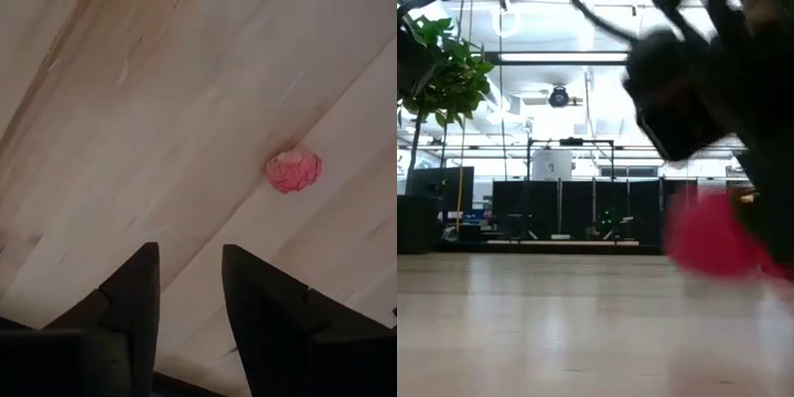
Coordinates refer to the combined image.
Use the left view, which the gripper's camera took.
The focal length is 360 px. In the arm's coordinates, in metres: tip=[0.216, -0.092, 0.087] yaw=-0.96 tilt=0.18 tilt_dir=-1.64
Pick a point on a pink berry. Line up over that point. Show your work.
Pink berry: at (292, 171)
Spot straight below the gripper: (151, 156)
Offset right in the picture ≈ 0.075 m
Offset up in the picture ≈ -0.006 m
Picture right, in the arm's axes = (cos(yaw), sin(yaw)) = (cos(-0.96), sin(-0.96)) = (0.574, -0.819)
Picture up, in the arm's axes = (-sin(yaw), cos(yaw)) = (0.819, 0.574)
Move = offset right × picture right + offset up × picture up = 0.075 × (0.574, -0.819) + (-0.006) × (0.819, 0.574) = (0.038, -0.065) m
Target = tip + move = (0.216, -0.092) + (0.038, -0.065) = (0.254, -0.157) m
Length of the move = √(0.038² + (-0.065)²) = 0.075 m
Lined up before the move (within 0.02 m)? 0.075 ≥ 0.02, so no
